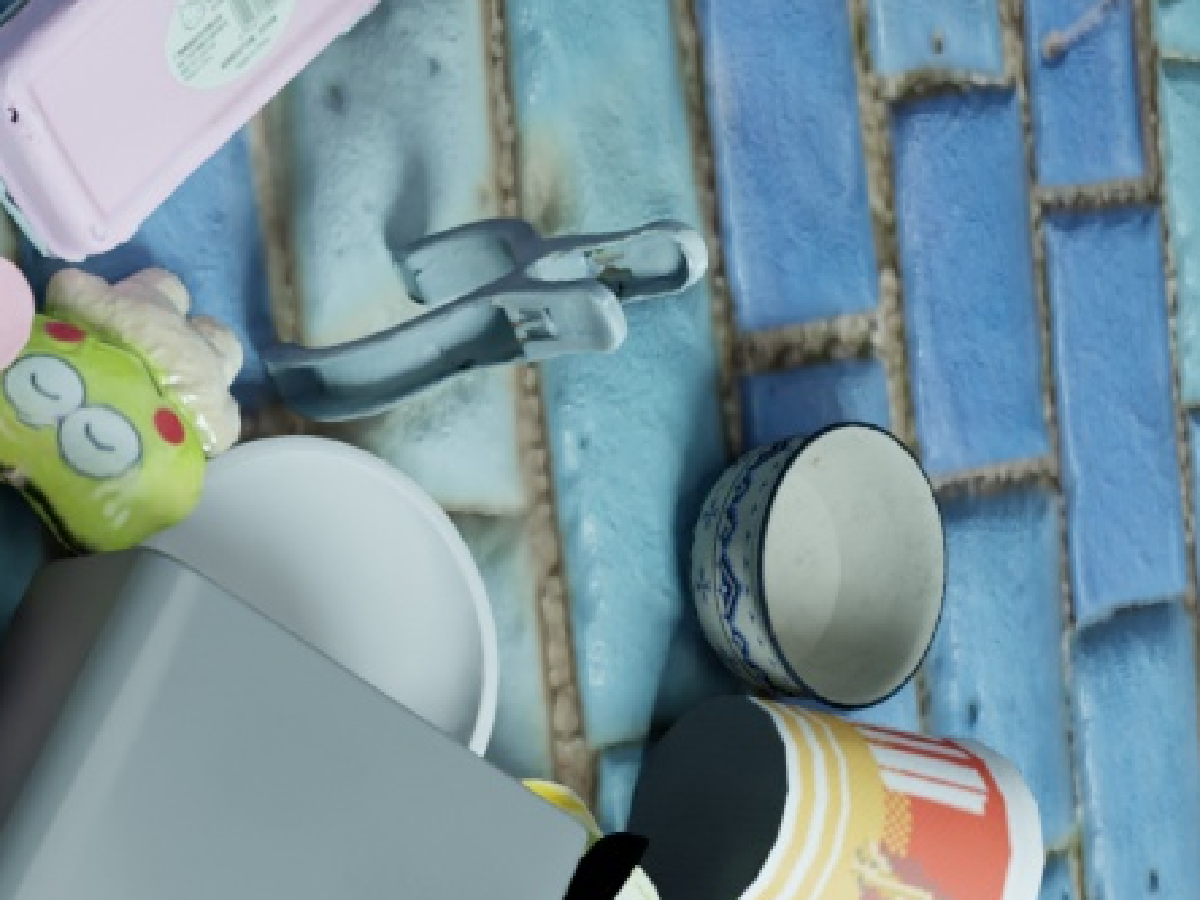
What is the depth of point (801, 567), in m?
0.985
